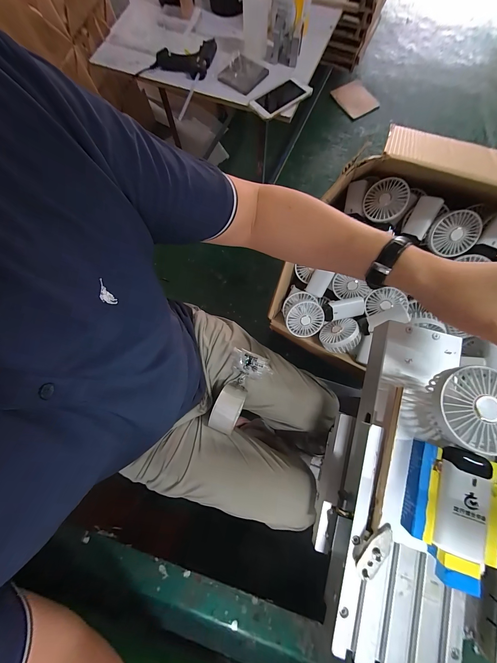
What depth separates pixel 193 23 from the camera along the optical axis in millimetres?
681

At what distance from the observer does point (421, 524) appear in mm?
251

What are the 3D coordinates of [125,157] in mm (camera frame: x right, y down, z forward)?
(-98, -138, 195)

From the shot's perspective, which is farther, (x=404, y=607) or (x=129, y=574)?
(x=129, y=574)

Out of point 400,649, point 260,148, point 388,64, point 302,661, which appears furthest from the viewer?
point 388,64

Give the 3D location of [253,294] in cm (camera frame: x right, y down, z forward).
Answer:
(3.0, -20.6, 136.0)

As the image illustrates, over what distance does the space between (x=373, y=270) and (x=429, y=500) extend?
0.810ft

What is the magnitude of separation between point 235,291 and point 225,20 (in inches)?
36.70

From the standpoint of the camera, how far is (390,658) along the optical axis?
0.259 m

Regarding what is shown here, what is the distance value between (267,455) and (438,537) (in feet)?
0.923

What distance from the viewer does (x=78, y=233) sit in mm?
181

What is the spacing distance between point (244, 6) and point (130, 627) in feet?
4.577

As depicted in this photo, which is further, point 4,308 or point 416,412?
point 416,412

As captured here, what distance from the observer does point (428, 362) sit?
348 millimetres

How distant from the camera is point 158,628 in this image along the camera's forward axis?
43.2 cm

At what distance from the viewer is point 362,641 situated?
261mm

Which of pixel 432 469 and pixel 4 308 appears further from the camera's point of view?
pixel 432 469

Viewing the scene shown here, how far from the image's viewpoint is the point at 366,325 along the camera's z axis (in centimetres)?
54.7

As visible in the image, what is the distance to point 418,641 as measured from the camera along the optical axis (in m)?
0.260

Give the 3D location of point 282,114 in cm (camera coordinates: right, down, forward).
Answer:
(8.6, -55.0, 62.2)

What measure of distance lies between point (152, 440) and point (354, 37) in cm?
203.1

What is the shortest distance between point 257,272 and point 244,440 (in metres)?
0.993

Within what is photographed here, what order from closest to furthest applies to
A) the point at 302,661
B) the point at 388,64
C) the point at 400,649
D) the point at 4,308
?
the point at 4,308 < the point at 400,649 < the point at 302,661 < the point at 388,64
